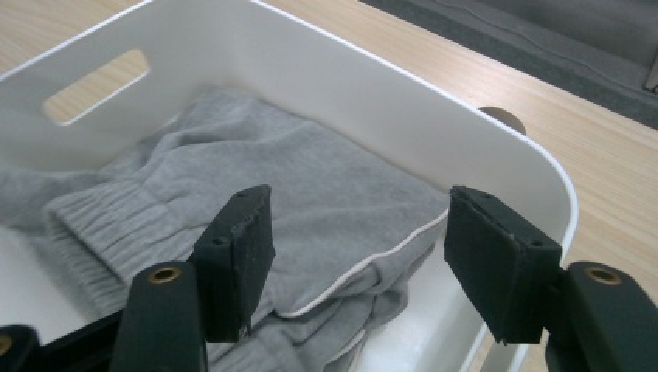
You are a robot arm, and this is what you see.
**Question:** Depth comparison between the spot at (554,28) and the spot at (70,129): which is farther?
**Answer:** the spot at (554,28)

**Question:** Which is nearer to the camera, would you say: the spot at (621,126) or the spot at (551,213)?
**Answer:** the spot at (551,213)

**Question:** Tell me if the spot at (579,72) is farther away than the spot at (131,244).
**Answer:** yes

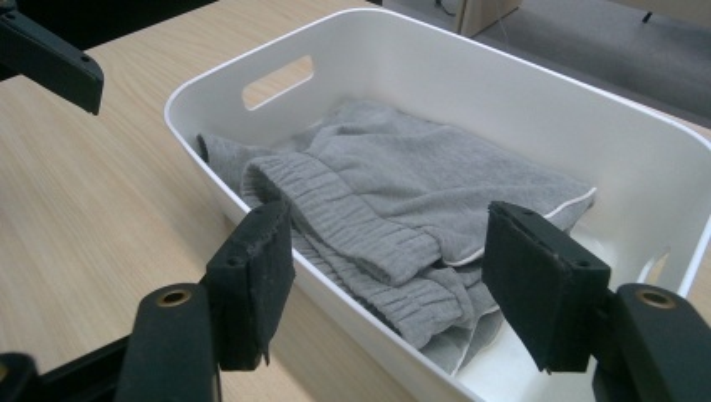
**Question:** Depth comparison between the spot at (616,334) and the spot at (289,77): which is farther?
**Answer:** the spot at (289,77)

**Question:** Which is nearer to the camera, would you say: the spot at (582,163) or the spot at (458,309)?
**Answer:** the spot at (458,309)

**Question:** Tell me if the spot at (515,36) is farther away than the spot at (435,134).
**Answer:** yes

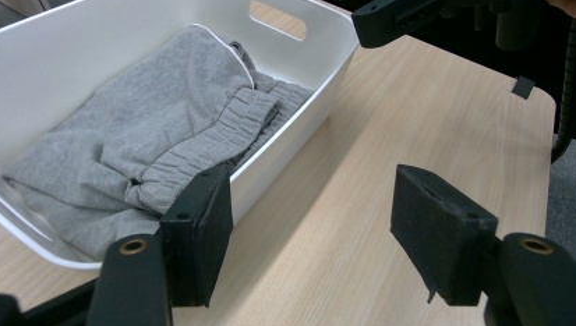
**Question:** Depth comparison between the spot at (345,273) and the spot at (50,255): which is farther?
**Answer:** the spot at (345,273)

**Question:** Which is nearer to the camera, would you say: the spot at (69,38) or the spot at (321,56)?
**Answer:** the spot at (69,38)

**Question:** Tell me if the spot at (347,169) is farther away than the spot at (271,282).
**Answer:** yes

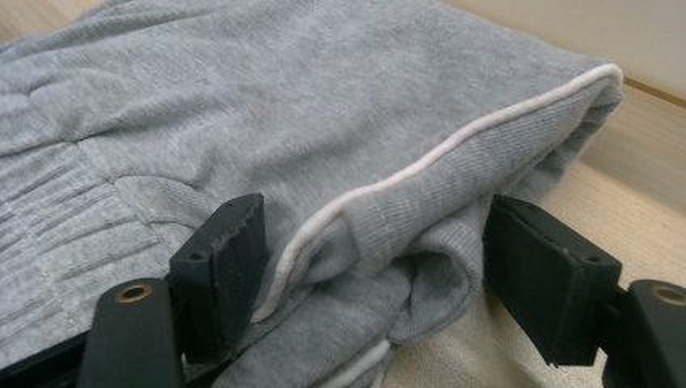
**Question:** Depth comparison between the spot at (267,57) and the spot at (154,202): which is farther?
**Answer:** the spot at (267,57)

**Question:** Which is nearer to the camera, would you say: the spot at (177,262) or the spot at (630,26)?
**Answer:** the spot at (177,262)

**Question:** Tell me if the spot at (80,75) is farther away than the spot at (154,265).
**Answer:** yes

